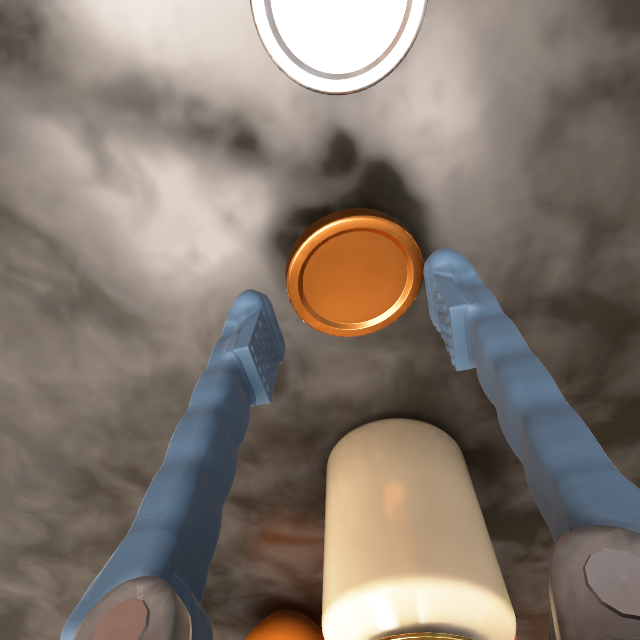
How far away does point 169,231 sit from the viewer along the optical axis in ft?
0.673

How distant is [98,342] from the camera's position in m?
0.239

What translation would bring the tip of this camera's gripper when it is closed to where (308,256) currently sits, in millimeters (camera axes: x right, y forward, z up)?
(-17, 1, 21)

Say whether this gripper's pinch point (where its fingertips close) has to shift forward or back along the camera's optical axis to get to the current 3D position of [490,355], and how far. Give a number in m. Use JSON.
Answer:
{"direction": "back", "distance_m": 0.061}

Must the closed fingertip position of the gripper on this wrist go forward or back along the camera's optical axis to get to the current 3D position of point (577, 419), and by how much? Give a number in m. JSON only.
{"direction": "back", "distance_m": 0.089}

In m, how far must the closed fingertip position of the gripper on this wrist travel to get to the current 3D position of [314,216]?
0.050

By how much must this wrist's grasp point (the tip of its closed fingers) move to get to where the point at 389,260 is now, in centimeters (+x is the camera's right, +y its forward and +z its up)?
(1.7, 0.8, 2.0)

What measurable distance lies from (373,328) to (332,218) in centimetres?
5.7

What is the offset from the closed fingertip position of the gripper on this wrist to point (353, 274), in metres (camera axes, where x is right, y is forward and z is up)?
(0.002, 0.010, 0.015)

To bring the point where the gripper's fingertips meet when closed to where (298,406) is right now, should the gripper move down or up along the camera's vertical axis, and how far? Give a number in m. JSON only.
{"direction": "down", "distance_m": 0.056}

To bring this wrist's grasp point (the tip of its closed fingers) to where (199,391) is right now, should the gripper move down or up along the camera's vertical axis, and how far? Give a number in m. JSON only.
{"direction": "down", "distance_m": 0.027}

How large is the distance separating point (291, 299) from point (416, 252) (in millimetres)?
57

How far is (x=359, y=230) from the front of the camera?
0.572ft

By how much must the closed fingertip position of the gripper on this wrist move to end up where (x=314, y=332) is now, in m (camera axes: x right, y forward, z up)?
(-0.015, 0.054, -0.012)

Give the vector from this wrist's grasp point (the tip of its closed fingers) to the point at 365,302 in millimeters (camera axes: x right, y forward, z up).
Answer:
(8, 19, 3)

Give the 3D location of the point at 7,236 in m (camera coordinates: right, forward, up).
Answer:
(-0.151, 0.209, 0.040)

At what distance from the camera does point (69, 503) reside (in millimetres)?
310

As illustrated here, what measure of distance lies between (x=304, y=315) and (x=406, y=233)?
0.185 ft

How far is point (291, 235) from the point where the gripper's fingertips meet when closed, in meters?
0.051

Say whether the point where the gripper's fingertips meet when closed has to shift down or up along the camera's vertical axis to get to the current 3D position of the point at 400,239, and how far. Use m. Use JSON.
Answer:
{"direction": "up", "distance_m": 0.028}
